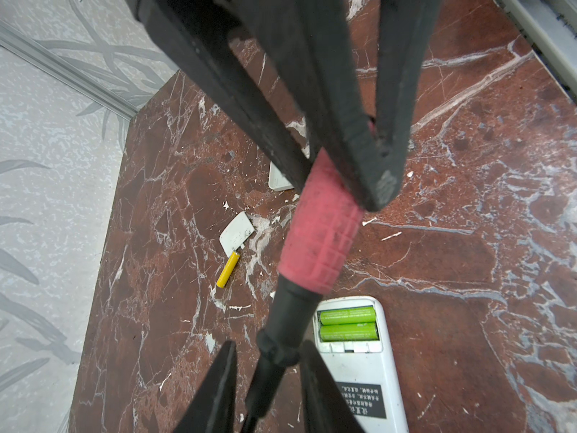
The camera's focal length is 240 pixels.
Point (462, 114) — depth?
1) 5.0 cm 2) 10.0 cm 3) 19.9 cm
3)

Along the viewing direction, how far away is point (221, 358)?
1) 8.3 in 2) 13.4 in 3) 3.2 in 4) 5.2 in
3)

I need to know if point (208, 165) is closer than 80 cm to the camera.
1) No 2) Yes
2)

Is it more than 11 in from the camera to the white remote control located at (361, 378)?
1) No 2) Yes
1)

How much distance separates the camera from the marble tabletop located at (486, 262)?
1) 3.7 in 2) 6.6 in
2)

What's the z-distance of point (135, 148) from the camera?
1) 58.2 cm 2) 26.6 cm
1)

